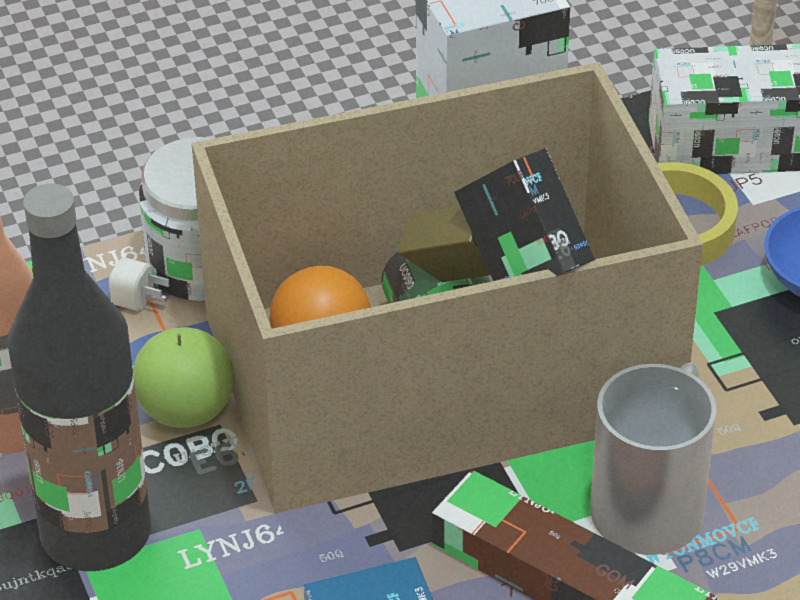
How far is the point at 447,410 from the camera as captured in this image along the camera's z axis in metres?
1.695

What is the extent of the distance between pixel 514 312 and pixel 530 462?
0.477 ft

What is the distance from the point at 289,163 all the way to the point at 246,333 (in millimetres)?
155

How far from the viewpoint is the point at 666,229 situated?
170.1 cm

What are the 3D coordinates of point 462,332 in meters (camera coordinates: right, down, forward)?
(0.041, 0.021, 1.647)

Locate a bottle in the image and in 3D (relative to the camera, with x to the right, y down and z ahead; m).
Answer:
(76, 399), at (-0.202, 0.062, 1.564)

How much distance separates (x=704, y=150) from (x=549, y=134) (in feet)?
0.587

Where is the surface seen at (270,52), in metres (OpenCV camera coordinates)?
(-0.184, -0.352, 3.561)

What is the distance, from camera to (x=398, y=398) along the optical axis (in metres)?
1.672

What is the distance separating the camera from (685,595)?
5.306 feet

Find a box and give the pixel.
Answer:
[524, 219]

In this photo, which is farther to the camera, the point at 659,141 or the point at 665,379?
the point at 659,141

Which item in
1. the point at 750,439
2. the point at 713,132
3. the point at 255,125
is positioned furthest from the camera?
the point at 255,125

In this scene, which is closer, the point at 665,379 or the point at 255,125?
the point at 665,379

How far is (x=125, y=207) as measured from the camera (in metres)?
3.329

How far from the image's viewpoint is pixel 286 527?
170.7cm

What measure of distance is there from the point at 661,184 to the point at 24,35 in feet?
6.717

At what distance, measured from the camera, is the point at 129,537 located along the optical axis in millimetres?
1674

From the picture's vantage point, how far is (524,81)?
177.9 centimetres
